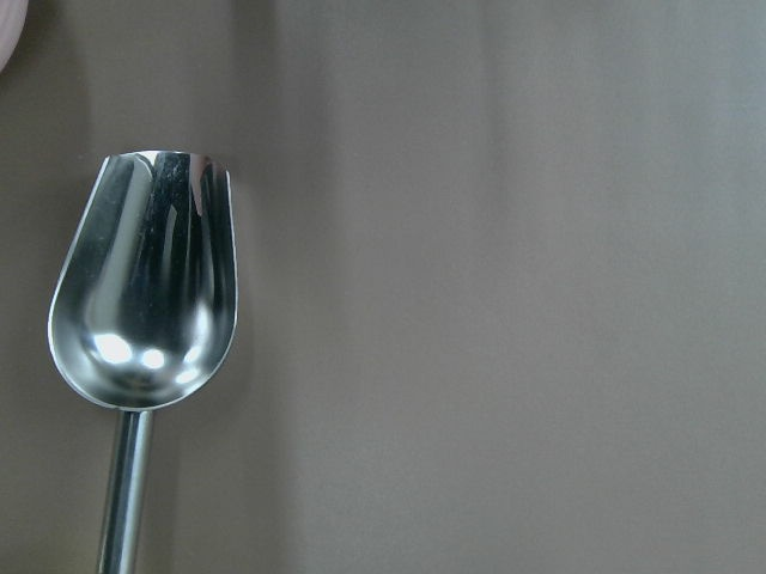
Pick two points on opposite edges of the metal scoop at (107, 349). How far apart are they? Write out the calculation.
Real size ≈ 8.4 cm
Endpoints: (47, 328), (203, 384)
Size in the image = sqrt((203 - 47)^2 + (384 - 328)^2) = 166 px
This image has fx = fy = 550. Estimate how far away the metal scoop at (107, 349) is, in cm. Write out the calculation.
Distance = focal length * real size / size in the image = 550 * 8.4 / 166 = 27.8 cm
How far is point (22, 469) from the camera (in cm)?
33.0
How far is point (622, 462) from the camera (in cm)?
33.9
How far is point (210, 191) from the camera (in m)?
0.311
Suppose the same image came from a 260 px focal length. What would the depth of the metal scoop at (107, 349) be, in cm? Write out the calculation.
Distance = focal length * real size / size in the image = 260 * 8.4 / 166 = 13.2 cm
